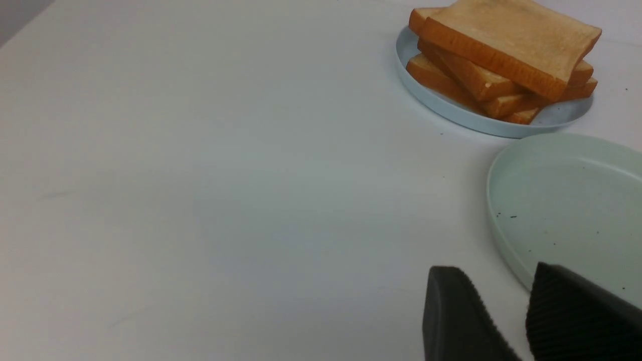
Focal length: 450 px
3D distance between the surface at x=149, y=151 and the surface at x=357, y=153	14.3 centimeters
estimated depth of the surface at x=20, y=245	24.0 centimeters
the surface at x=158, y=215 depth estimate	26.7 centimeters
the surface at x=149, y=151 depth estimate	30.2 centimeters
farther item, the surface at x=424, y=192 vs the surface at x=565, y=272	the surface at x=424, y=192
distance from camera to the surface at x=408, y=141	35.0 centimeters
dist the surface at x=565, y=272 to the surface at x=408, y=141	24.5 centimeters
the surface at x=357, y=153 z distance from camera	33.2 centimeters
